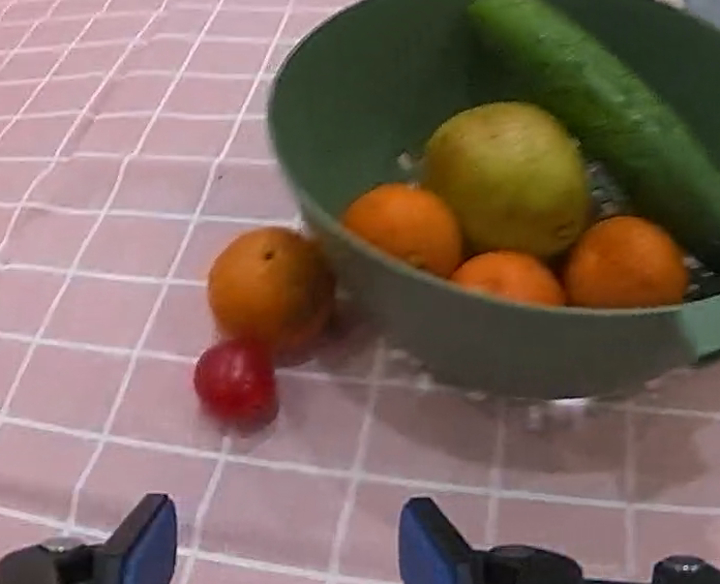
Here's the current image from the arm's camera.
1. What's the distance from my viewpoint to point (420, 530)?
~12.5 cm
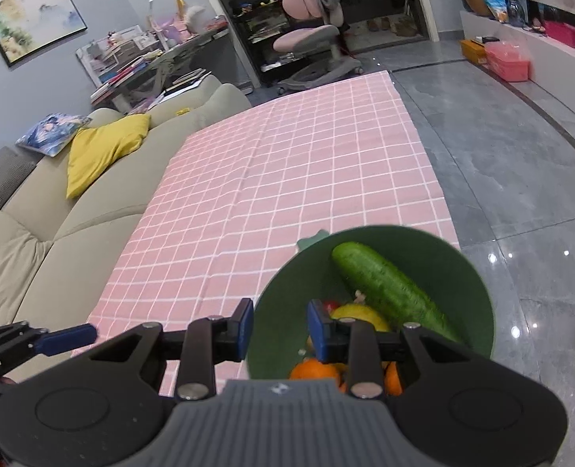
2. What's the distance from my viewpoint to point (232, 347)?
~10.0 cm
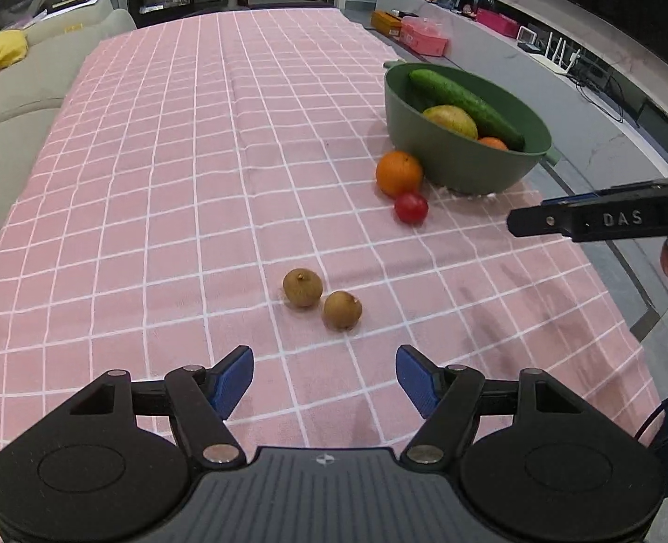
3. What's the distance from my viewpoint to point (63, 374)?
~19.2 cm
